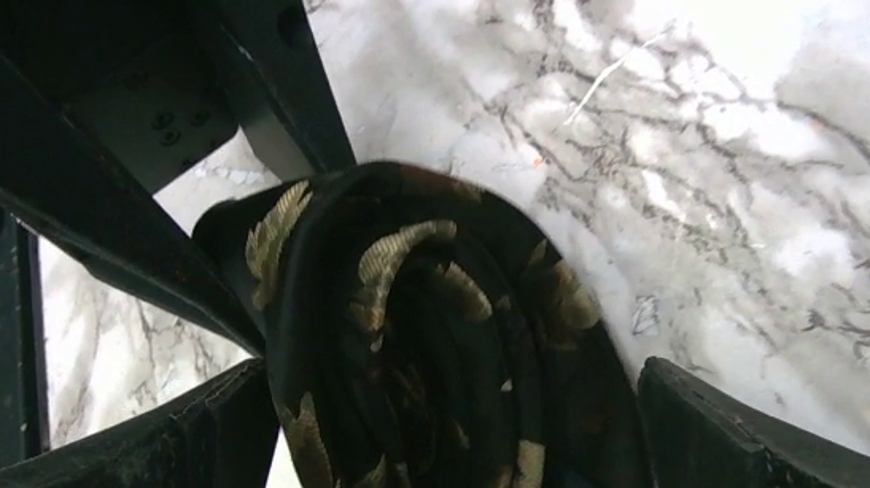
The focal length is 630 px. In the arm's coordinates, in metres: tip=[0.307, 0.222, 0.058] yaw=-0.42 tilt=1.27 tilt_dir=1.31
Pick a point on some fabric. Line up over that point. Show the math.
Fabric: at (452, 393)
Spot straight below the gripper: (456, 375)
Gap right in the image ≈ 0.001 m
Gap up in the image ≈ -0.005 m
Image right, in the arm's axes = (cos(yaw), sin(yaw)) = (cos(-0.42), sin(-0.42)) = (0.913, -0.408)
Image up, in the arm's axes = (-sin(yaw), cos(yaw)) = (0.408, 0.913)
Move = gap right · image right + gap up · image up = 0.001 · (0.913, -0.408) + (-0.005) · (0.408, 0.913) = (-0.001, -0.005) m
Target = tip + move = (0.307, 0.222) + (-0.001, -0.005) = (0.306, 0.217) m
Length of the move = √((-0.001)² + (-0.005)²) = 0.005 m
Lined up already (within 0.02 m)? 0.005 < 0.02, so yes
